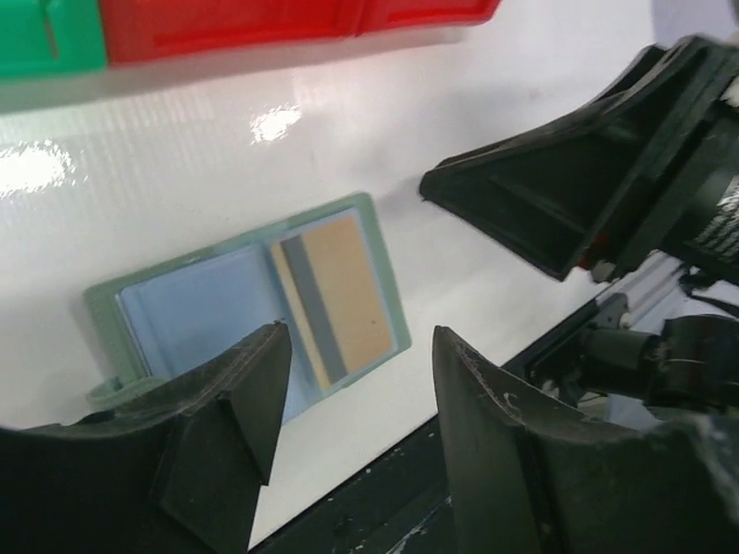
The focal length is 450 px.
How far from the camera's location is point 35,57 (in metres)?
0.143

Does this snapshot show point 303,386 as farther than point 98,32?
Yes

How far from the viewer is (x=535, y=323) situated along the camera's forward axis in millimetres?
402

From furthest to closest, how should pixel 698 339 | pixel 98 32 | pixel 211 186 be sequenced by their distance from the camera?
pixel 698 339 > pixel 211 186 > pixel 98 32

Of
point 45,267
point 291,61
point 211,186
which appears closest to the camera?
point 45,267

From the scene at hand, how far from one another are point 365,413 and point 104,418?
226mm

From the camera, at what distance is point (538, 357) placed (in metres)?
0.403

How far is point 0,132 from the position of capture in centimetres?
16.7

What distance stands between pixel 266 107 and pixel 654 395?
365mm

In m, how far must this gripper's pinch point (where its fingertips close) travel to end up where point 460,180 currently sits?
0.101

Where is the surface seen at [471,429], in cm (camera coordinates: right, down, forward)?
(1.9, 2.8, 8.6)

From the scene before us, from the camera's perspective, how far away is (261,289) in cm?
23.3

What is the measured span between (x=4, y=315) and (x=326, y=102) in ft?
0.599

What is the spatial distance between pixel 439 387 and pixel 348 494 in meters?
0.185

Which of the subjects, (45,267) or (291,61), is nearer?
(45,267)

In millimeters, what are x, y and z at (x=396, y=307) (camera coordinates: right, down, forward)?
(14, 17, 293)

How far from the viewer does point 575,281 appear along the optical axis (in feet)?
1.453

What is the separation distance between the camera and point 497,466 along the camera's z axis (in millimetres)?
68

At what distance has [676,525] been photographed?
3.3 centimetres

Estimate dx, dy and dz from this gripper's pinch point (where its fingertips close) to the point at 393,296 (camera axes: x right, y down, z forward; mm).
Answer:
(17, -7, 141)

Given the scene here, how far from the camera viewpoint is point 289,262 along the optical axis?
24.3 cm

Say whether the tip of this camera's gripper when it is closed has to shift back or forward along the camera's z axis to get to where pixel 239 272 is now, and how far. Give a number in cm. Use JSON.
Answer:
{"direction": "forward", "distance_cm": 7.7}

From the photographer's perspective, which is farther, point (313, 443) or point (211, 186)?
point (313, 443)

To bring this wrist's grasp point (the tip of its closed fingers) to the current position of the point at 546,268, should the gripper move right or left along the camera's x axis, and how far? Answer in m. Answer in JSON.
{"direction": "right", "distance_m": 0.082}

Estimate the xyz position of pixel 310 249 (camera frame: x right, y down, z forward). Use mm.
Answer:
(-36, -17, 251)

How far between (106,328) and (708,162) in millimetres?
251

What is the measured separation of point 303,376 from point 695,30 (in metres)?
0.618
